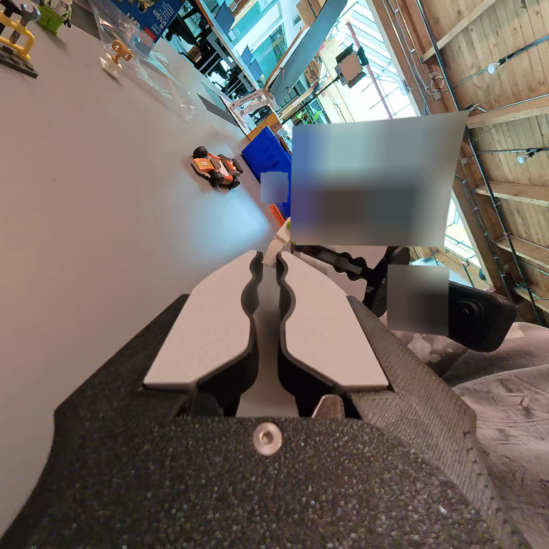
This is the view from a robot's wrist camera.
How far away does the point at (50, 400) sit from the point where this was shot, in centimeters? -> 9.8
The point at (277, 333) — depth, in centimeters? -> 29.9
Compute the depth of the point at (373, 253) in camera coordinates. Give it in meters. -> 0.185
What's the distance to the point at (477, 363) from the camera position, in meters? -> 0.323
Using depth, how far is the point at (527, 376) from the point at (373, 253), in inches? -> 10.1
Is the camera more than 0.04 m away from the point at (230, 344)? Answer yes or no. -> yes
